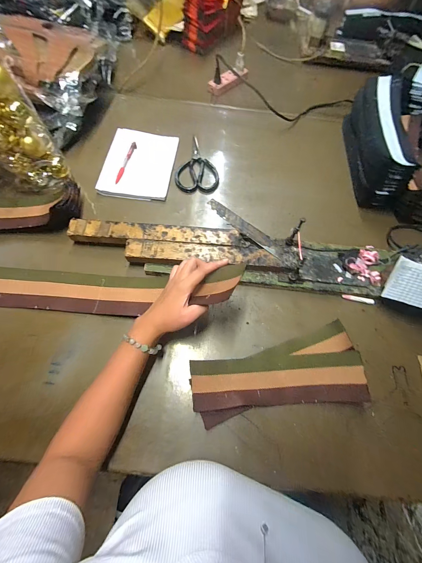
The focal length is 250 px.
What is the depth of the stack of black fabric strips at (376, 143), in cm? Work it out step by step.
Edges: (367, 80), (392, 207)
Physical span ≈ 31.0 cm
Apparent span = √((392 − 367)² + (207 − 80)²) = 129 px
Depth = focal length × physical span / apparent span = 250 × 31.0 / 129 = 60.1 cm
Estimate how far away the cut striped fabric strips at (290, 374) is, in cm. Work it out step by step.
Edges: (192, 398), (361, 359)
Physical span ≈ 28.4 cm
Apparent span = √((361 − 192)² + (398 − 359)²) = 173 px
Depth = focal length × physical span / apparent span = 250 × 28.4 / 173 = 41.0 cm
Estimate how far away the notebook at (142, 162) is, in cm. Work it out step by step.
Edges: (105, 159), (172, 171)
Physical span ≈ 16.4 cm
Apparent span = √((172 − 105)² + (171 − 159)²) = 68 px
Depth = focal length × physical span / apparent span = 250 × 16.4 / 68 = 60.3 cm
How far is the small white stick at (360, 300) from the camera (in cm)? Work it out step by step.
Edges: (341, 296), (375, 302)
Physical span ≈ 6.7 cm
Apparent span = √((375 − 341)² + (302 − 296)²) = 35 px
Depth = focal length × physical span / apparent span = 250 × 6.7 / 35 = 47.9 cm
